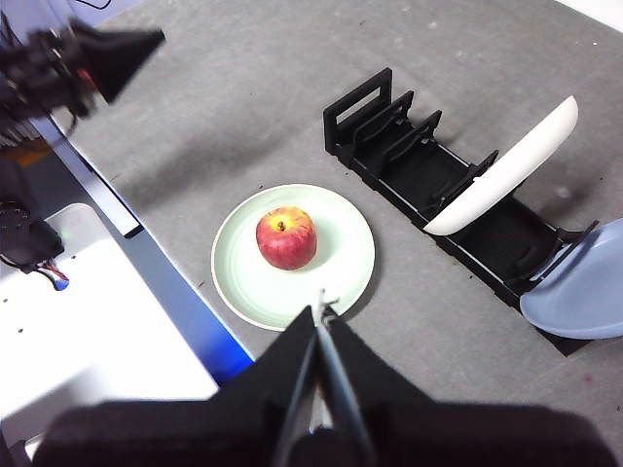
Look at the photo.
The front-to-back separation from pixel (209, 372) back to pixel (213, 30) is 28.5 cm.
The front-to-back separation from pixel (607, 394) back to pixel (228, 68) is 27.0 cm.
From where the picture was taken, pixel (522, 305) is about 47.5 cm away.
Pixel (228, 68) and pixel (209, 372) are 49.3 cm apart.
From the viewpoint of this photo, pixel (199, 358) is 50.5 cm away.
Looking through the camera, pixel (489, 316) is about 51.1 cm away.
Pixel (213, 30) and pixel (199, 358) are 57.7 cm apart.
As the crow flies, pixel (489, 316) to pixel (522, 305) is 4.6 cm.
